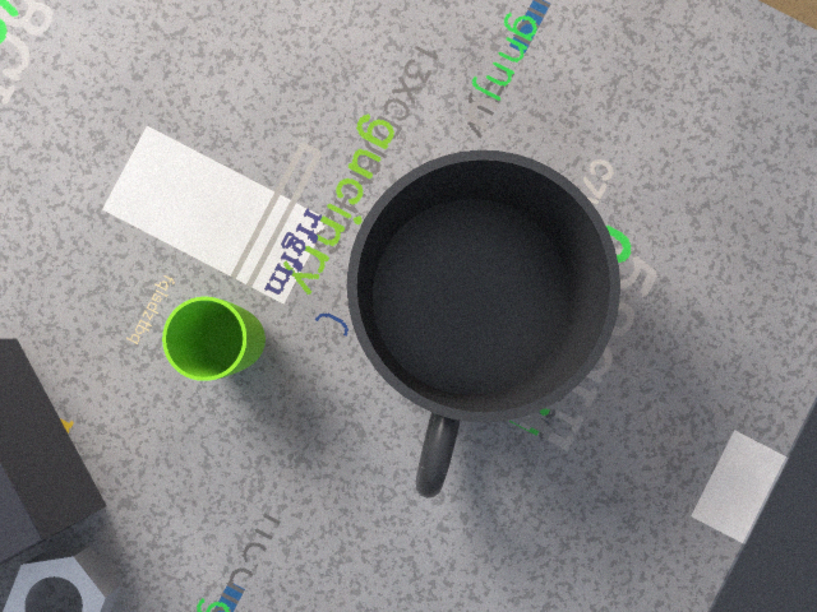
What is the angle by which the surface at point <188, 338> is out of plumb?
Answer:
3 deg
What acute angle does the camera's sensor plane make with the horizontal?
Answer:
2 deg
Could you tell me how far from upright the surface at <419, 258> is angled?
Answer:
90 deg
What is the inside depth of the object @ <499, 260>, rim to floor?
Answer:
7.7 cm
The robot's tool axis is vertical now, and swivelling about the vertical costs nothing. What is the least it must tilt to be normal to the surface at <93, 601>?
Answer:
0 deg
